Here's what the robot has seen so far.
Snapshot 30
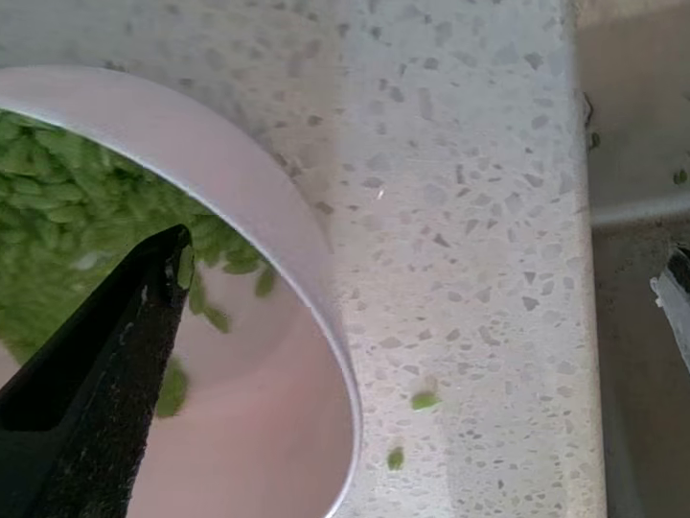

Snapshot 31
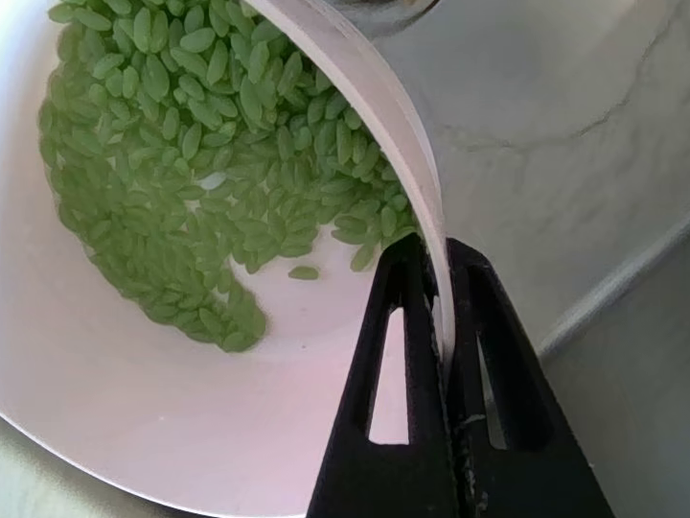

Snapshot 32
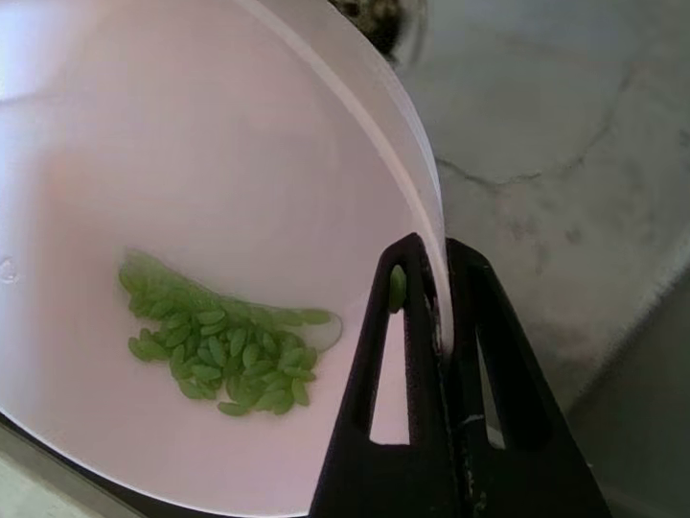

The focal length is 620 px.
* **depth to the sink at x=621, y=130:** 35.9 centimetres
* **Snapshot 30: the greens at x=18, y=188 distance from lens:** 14.5 centimetres
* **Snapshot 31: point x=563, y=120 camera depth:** 38.4 centimetres
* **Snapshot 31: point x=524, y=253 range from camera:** 41.3 centimetres
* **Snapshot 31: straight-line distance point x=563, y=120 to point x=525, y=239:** 8.0 centimetres
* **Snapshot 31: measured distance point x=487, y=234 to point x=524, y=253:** 2.8 centimetres
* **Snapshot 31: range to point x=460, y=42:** 39.0 centimetres
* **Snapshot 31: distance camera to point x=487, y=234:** 41.7 centimetres
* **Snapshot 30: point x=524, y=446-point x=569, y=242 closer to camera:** Point x=569, y=242
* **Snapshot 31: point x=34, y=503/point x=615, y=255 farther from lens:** Point x=615, y=255
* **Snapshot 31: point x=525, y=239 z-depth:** 41.1 centimetres
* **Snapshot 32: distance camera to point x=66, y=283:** 20.5 centimetres
